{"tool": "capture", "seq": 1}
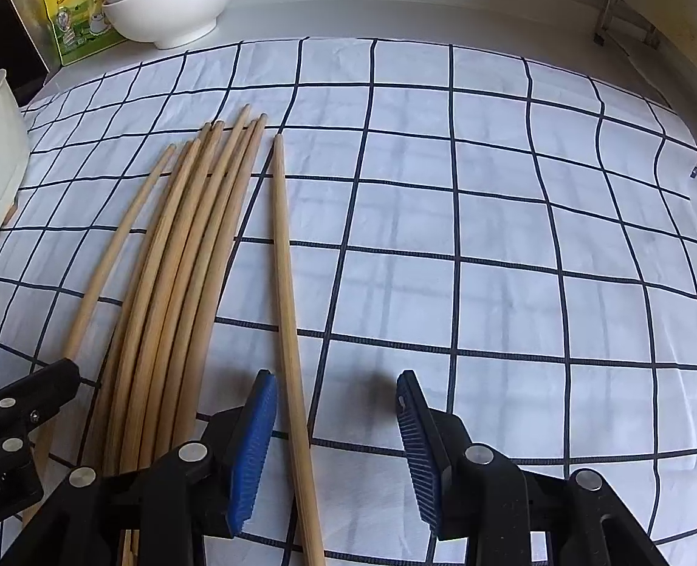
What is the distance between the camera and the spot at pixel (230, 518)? The camera is 6.4 centimeters from the spot at pixel (230, 518).
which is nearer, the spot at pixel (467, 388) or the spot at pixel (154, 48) I'd say the spot at pixel (467, 388).
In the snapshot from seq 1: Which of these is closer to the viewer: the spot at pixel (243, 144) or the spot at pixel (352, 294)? The nearer one is the spot at pixel (352, 294).
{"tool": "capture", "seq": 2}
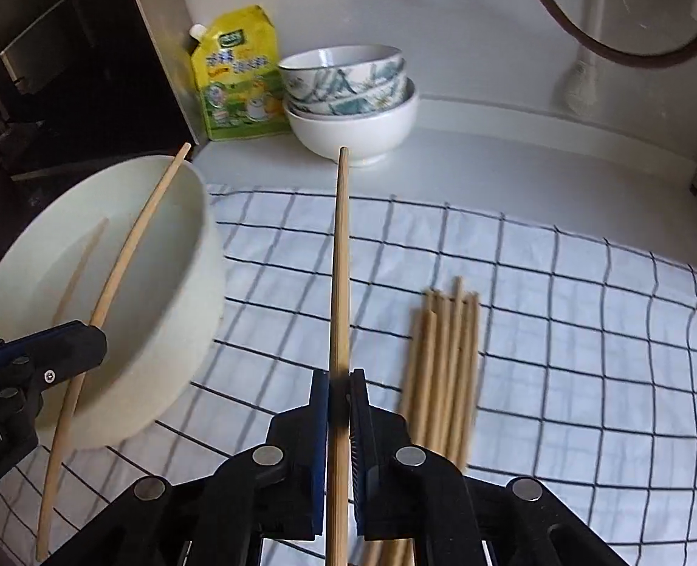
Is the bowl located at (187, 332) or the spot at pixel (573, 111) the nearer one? It looks like the bowl located at (187, 332) is nearer.
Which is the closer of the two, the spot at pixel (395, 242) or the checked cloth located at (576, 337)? Closer: the checked cloth located at (576, 337)
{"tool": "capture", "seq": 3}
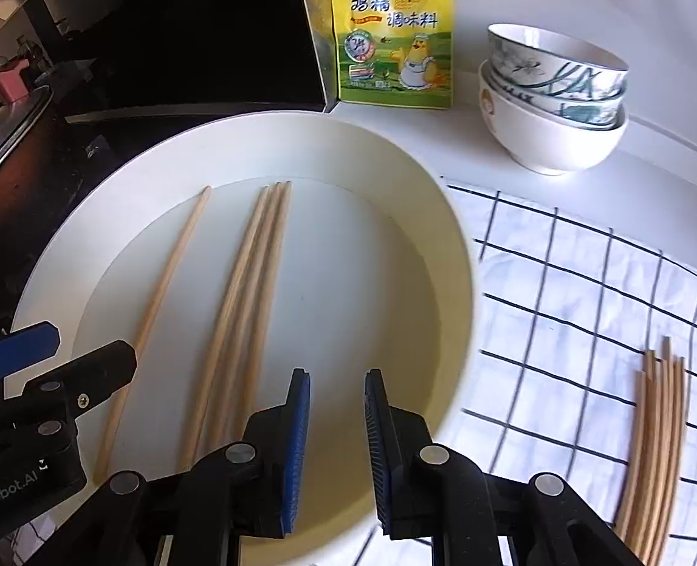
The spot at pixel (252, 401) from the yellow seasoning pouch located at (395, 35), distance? 35.9 centimeters or so.
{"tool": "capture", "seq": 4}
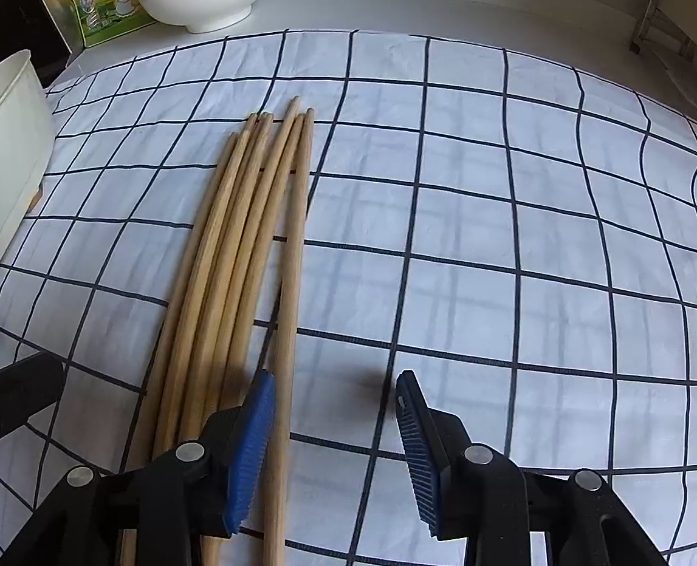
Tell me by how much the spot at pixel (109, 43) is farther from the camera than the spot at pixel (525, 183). It's 15.4 centimeters farther away.
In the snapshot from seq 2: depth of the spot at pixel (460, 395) Its depth is about 22.5 centimeters.
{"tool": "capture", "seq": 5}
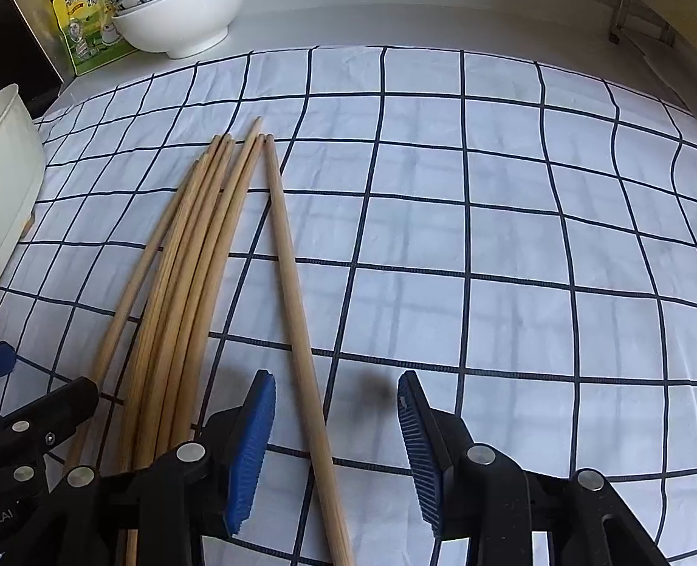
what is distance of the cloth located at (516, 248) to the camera Estimated at 15.1 centimeters.
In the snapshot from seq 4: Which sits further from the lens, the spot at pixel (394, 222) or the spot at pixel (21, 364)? The more distant is the spot at pixel (394, 222).
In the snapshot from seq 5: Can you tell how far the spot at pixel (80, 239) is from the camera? It's about 18.7 centimeters away.
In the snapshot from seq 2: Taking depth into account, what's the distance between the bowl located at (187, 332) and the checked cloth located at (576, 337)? The distance is about 27.3 centimeters.
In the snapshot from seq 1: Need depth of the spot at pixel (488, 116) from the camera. It's 19.2 centimeters away.
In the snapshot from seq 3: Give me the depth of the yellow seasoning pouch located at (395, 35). Approximately 32.1 centimeters.
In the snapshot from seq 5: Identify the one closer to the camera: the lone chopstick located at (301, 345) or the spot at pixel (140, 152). The lone chopstick located at (301, 345) is nearer the lens.
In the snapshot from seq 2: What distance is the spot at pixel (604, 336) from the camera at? About 23.5 centimeters.
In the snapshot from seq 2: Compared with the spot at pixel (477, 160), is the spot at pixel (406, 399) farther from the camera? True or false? false
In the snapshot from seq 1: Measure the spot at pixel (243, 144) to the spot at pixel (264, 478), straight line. Close to 16.2 centimeters.
